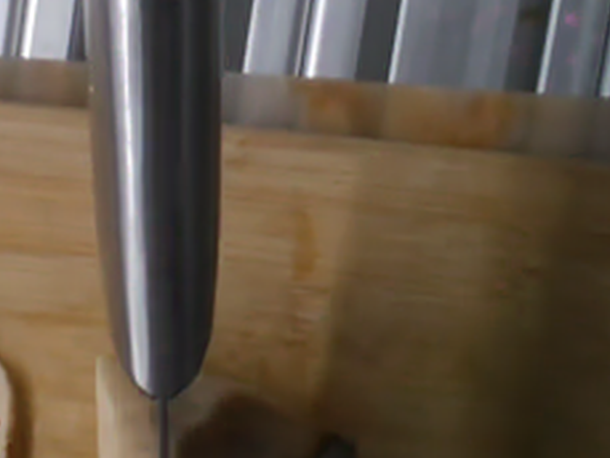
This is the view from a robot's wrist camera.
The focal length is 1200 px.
**Question:** what is distance of the spot at pixel x=395, y=166 to the camera
Use cm.
**Answer:** 31.7 cm

**Question:** Camera-to-spot at pixel x=249, y=161 range? Use cm.
**Answer:** 31.6 cm

**Question:** depth of the spot at pixel x=358, y=6
Use cm.
**Answer:** 33.1 cm

